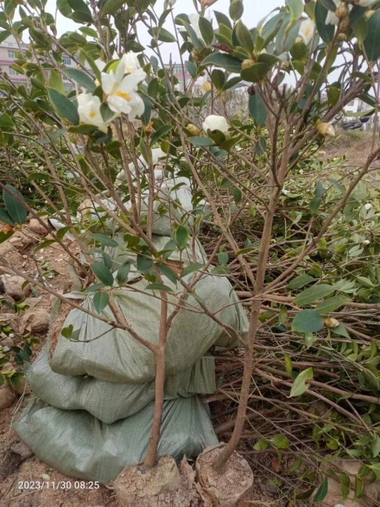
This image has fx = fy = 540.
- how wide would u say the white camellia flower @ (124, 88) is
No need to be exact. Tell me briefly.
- The white camellia flower @ (124, 88) has a width of 0.06 m.
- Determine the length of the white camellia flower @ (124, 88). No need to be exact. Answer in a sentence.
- From one end to the other, the white camellia flower @ (124, 88) is roughly 0.09 m.
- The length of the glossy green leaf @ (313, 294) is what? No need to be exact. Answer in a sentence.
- In the real world, the longest dimension of the glossy green leaf @ (313, 294) is about 0.07 m.
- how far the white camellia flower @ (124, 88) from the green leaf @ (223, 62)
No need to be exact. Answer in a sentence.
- The distance of the white camellia flower @ (124, 88) from the green leaf @ (223, 62) is about 0.14 m.
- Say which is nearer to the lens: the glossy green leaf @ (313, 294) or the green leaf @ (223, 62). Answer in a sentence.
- Of the glossy green leaf @ (313, 294) and the green leaf @ (223, 62), the lower depth value goes to the green leaf.
